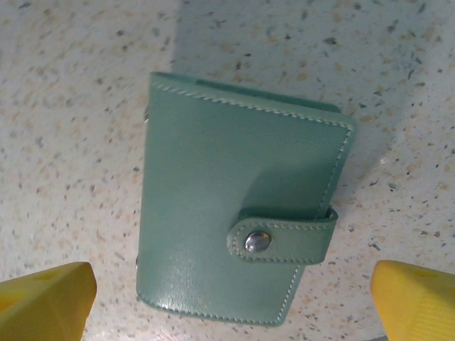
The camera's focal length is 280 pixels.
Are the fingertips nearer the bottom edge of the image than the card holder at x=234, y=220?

yes

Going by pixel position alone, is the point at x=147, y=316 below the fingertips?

yes

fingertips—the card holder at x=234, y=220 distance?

1 inch

